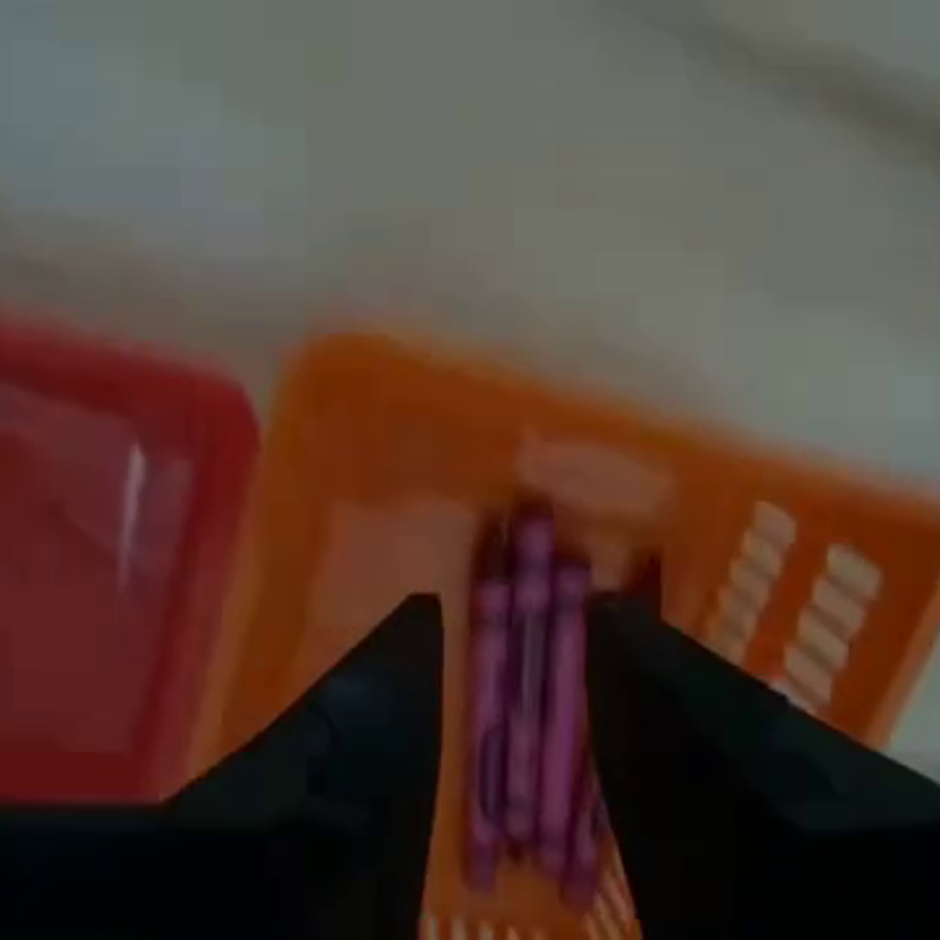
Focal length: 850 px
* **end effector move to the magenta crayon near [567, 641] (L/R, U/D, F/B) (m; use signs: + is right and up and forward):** 0.017, -0.043, 0.064
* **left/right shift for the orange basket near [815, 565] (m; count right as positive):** 0.061
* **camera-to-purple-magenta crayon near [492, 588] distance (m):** 0.182
